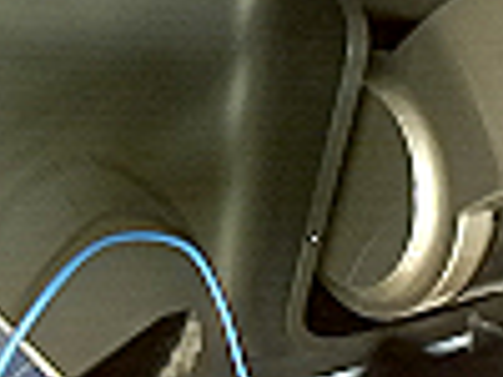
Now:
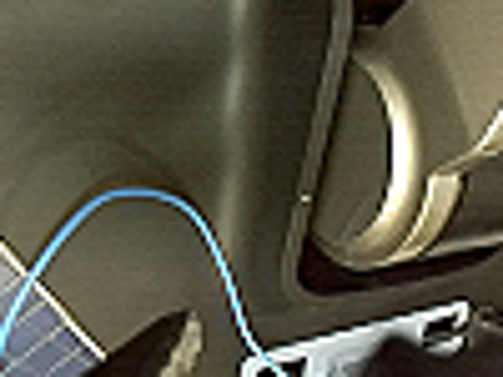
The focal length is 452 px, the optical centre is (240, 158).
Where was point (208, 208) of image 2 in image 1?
[207, 242]
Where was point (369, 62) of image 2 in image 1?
[384, 90]
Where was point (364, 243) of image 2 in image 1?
[385, 290]
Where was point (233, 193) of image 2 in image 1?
[235, 230]
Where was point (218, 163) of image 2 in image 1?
[218, 198]
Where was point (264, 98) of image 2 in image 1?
[269, 128]
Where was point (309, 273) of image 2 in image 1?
[315, 313]
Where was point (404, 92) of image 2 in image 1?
[425, 124]
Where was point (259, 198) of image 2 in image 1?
[262, 236]
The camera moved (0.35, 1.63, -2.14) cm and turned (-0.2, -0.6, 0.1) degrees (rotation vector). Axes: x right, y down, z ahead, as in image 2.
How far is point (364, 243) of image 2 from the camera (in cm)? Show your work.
Match in image 1: (385, 290)
Lens distortion: small
Without the rotation = (385, 290) rotated by (0.2, 0.6, -0.1) degrees = (390, 288)
Parallax in y = 288 - 243 = 45 px
Pixels from centre = 288 - 158 = 130 px
Depth = (focal length * move down - pixels from centre * move ahead) / parallax = (452 * 1.63 - 130 * (-2.14)) / 45 = (736.76 - (-278.2)) / 45 = 1014.96 / 45 = 22.6 cm
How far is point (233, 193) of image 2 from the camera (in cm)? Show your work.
Match in image 1: (235, 230)
Lens distortion: small
Without the rotation = (235, 230) rotated by (0.2, 0.6, -0.1) degrees = (240, 228)
Parallax in y = 228 - 193 = 35 px
Pixels from centre = 228 - 158 = 70 px
Depth = (focal length * move down - pixels from centre * move ahead) / parallax = (452 * 1.63 - 70 * (-2.14)) / 35 = (736.76 - (-149.8)) / 35 = 886.56 / 35 = 25.3 cm
